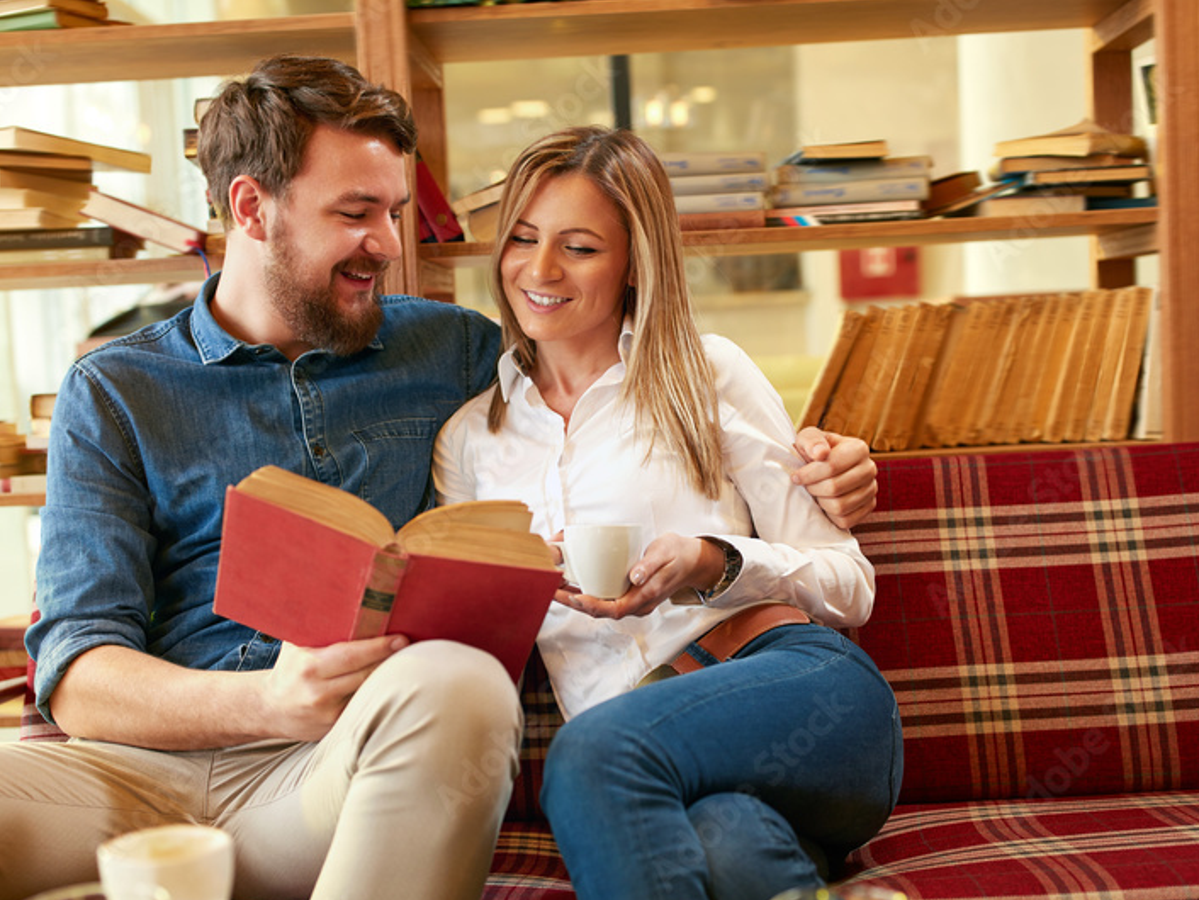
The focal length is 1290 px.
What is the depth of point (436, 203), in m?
2.260
